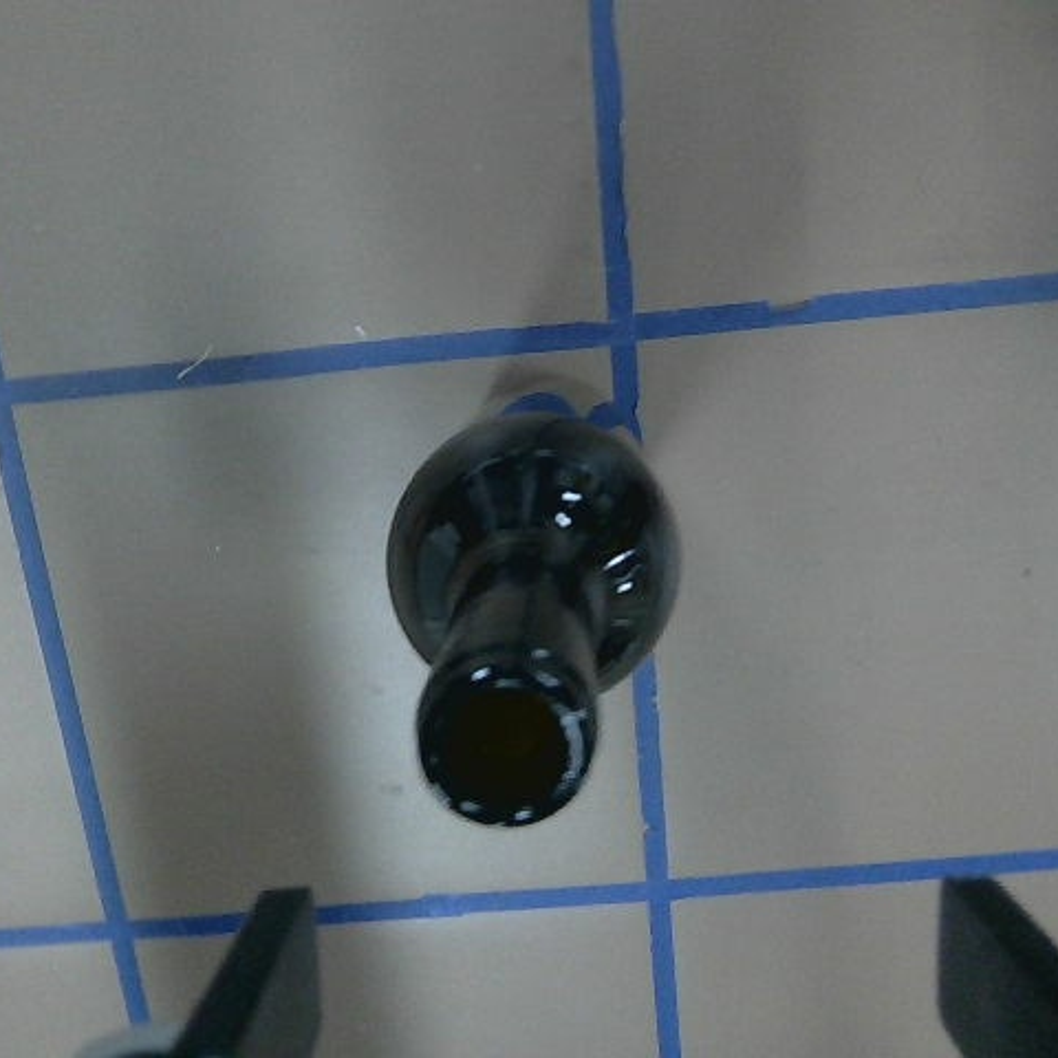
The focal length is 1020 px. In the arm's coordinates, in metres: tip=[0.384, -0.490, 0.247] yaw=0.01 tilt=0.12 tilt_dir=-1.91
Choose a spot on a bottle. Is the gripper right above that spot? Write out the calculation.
Bottle: at (532, 541)
Spot straight below the gripper: (602, 547)
Gap right in the image ≈ -0.017 m
Gap up in the image ≈ 0.043 m
Image right, in the arm's axes = (cos(yaw), sin(yaw)) = (cos(0.01), sin(0.01)) = (1.000, 0.010)
Image up, in the arm's axes = (-sin(yaw), cos(yaw)) = (-0.010, 1.000)
Move = gap right · image right + gap up · image up = -0.017 · (1.000, 0.010) + 0.043 · (-0.010, 1.000) = (-0.017, 0.043) m
Goal = tip + move = (0.384, -0.490) + (-0.017, 0.043) = (0.367, -0.447) m
Distance to move = √((-0.017)² + 0.043²) = 0.046 m
Lined up (within 0.02 m)? 0.046 ≥ 0.02, so no
